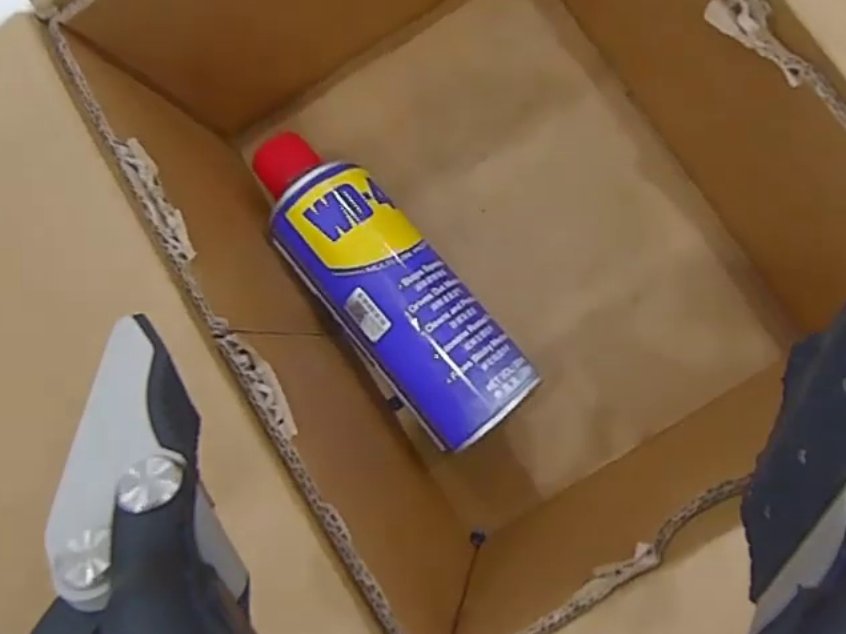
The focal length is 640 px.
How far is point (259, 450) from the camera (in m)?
0.22
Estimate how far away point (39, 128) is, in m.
0.23
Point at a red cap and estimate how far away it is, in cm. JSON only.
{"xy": [284, 157], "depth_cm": 34.2}
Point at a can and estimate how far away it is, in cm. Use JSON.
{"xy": [409, 313], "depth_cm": 31.0}
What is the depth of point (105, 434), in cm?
9.5
